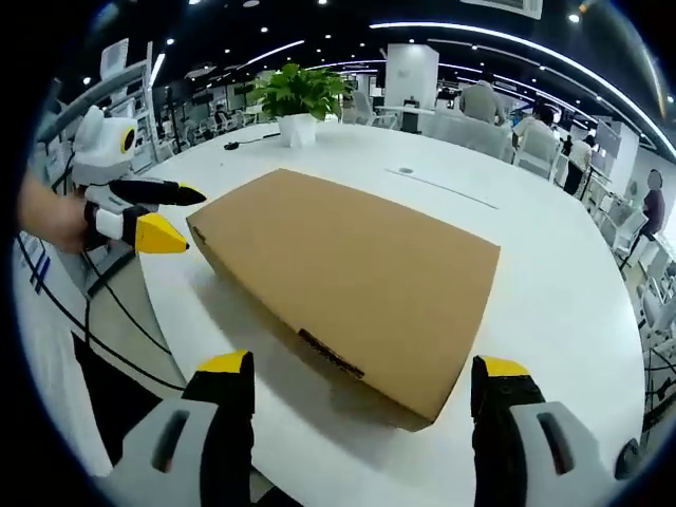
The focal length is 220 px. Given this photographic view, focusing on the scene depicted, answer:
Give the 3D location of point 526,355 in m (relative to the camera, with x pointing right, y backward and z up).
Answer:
(0.193, -0.177, -0.109)

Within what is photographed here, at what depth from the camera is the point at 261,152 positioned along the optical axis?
72.9cm

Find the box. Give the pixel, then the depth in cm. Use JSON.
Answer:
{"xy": [349, 264], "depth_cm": 14.9}

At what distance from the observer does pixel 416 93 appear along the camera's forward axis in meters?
4.096

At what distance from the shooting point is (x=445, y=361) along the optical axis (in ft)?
0.323

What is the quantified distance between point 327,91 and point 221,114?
19.925 feet

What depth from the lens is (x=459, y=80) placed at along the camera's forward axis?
13.789ft

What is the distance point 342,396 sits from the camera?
165 millimetres

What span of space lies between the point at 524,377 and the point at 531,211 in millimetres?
552

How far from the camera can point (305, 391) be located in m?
0.167

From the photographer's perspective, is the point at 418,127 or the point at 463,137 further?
the point at 418,127

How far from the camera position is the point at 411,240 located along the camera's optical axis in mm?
167

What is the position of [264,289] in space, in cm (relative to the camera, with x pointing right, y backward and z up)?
(-5.7, -13.3, -2.0)

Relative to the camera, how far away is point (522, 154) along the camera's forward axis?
5.293ft

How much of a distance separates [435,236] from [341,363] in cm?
12.3

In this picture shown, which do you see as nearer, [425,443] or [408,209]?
[425,443]

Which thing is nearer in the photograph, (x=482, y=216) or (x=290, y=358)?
(x=290, y=358)

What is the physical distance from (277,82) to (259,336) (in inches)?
31.01
